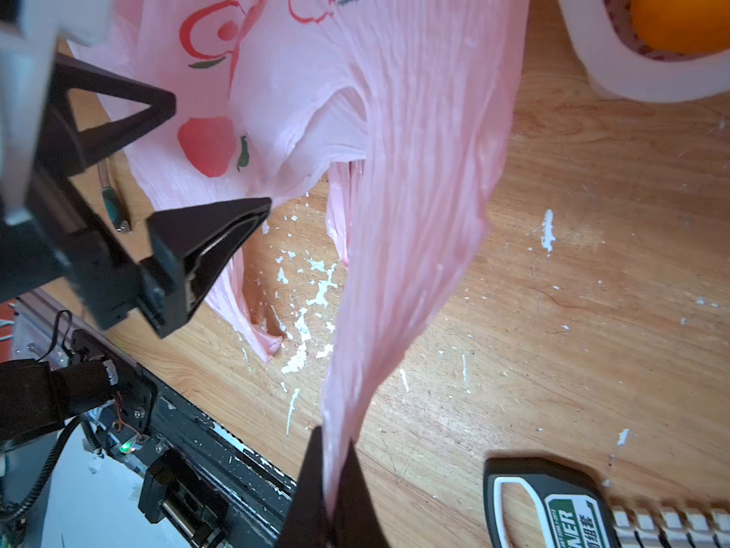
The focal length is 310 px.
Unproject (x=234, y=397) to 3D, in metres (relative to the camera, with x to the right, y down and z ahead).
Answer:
(-0.155, 0.135, 0.348)

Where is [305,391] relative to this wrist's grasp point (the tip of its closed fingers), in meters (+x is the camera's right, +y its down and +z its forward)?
(-0.054, 0.065, 0.221)

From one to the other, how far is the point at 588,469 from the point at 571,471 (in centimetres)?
1.2

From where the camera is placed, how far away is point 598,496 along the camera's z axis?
229 millimetres

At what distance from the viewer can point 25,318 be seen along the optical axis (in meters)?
0.51

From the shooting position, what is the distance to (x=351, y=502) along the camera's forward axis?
0.07m

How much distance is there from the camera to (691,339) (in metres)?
0.22

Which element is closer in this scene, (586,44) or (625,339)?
(586,44)

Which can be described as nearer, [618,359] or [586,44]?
[586,44]

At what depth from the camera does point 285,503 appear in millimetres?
330

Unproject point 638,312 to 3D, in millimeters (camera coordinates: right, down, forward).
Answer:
(182, 24, 229)

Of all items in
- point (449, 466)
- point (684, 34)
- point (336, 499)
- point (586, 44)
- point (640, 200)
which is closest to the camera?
point (336, 499)

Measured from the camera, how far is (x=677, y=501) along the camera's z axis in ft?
0.74

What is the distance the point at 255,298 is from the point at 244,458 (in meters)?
0.18

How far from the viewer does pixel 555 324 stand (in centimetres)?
24.4

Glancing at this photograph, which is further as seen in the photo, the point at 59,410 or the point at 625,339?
the point at 59,410

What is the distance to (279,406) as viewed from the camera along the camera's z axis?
12.87 inches

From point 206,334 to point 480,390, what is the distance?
30.3cm

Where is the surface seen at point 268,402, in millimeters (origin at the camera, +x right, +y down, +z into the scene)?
(-109, 132, 332)

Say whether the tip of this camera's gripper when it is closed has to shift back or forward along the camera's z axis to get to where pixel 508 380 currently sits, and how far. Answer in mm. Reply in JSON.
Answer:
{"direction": "forward", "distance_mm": 159}

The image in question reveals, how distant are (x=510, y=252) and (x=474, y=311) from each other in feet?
0.17

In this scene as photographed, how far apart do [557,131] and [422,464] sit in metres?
0.27

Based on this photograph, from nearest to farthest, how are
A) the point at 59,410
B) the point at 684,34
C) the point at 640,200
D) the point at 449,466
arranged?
1. the point at 684,34
2. the point at 640,200
3. the point at 449,466
4. the point at 59,410

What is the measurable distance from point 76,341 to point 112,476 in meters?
0.20

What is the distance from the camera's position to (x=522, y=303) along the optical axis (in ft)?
0.82

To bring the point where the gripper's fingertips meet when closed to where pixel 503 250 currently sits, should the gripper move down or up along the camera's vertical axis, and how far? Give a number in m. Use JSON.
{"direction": "up", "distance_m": 0.066}

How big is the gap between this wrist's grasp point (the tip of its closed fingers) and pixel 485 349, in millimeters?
195
